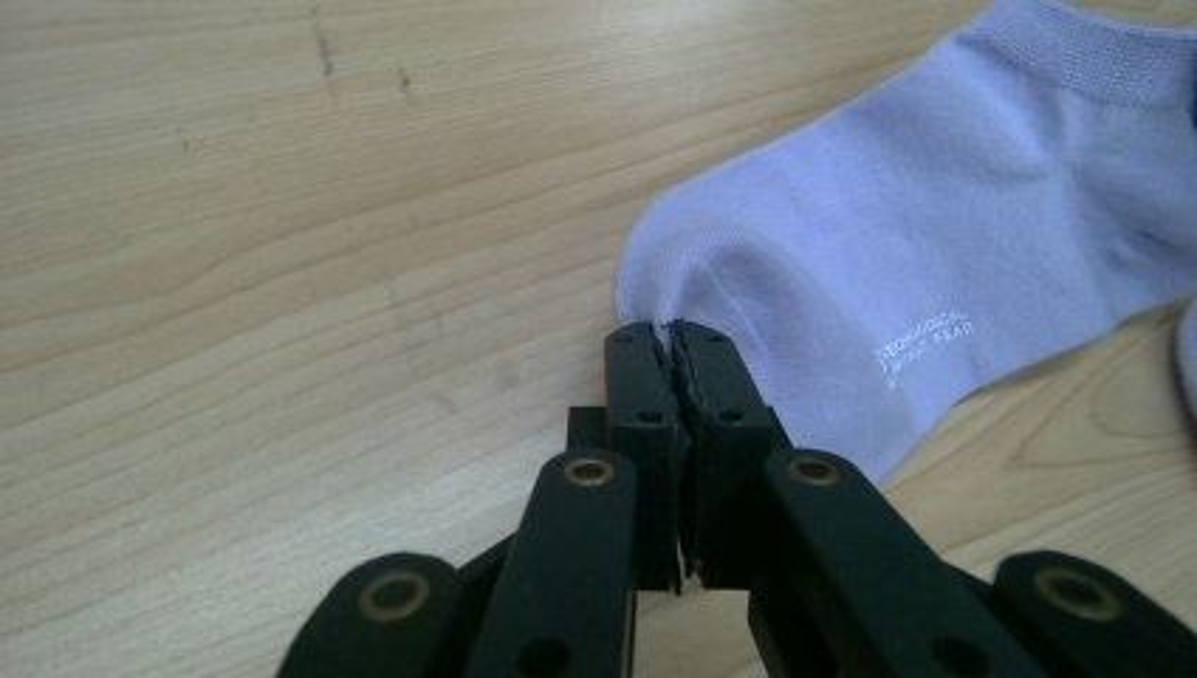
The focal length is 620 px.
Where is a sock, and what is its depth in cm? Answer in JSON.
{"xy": [941, 235], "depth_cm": 16.3}
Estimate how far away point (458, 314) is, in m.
0.159
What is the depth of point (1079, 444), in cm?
16.3
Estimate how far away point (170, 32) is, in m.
0.184
